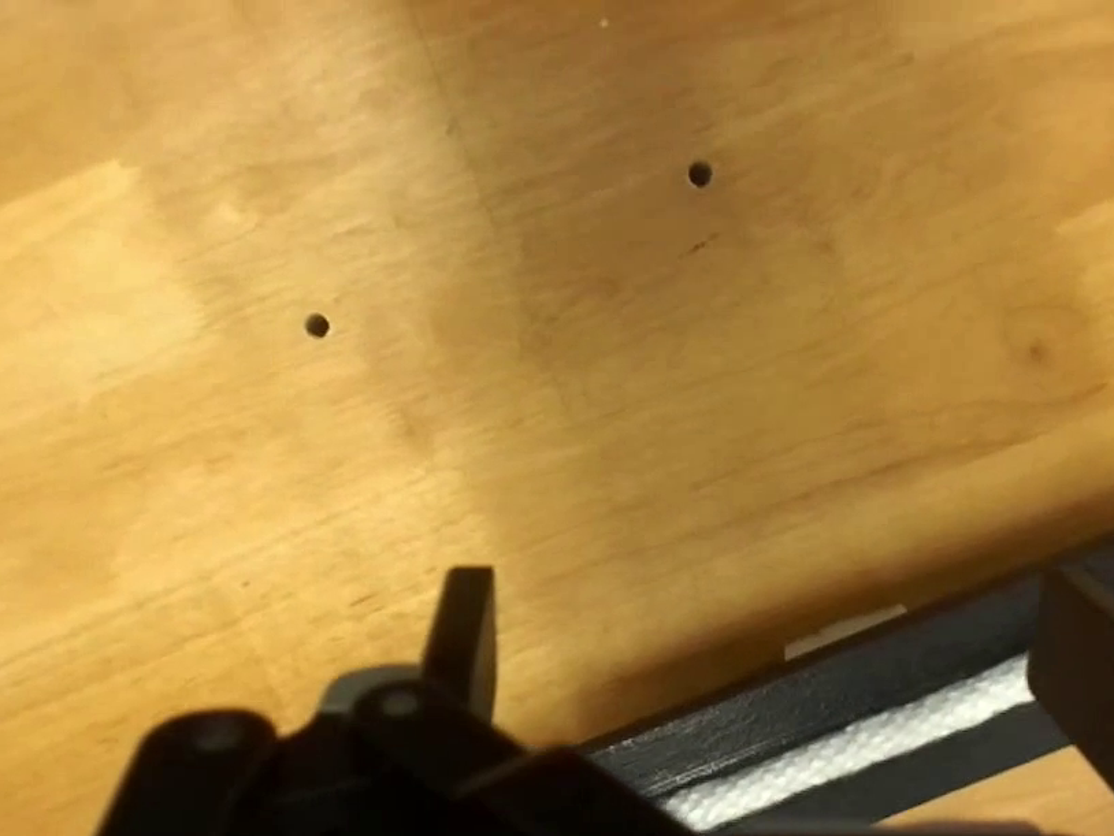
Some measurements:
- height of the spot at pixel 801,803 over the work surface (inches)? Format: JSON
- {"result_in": 2.0}
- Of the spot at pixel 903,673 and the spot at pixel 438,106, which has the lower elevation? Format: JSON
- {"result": "spot at pixel 438,106"}
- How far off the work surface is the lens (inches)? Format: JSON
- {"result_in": 15.7}
